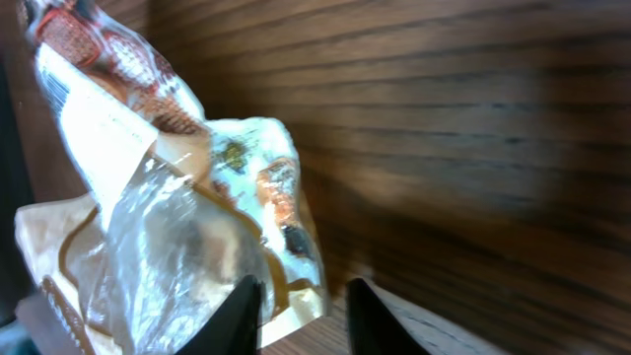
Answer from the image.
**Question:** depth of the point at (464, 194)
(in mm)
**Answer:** approximately 82 mm

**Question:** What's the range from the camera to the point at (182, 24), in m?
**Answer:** approximately 0.133 m

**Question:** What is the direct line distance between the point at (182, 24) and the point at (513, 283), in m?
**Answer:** approximately 0.148 m

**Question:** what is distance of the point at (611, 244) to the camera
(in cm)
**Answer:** approximately 6.7 cm

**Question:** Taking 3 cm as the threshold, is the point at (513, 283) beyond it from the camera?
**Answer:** yes

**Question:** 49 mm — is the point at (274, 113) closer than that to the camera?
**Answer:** no

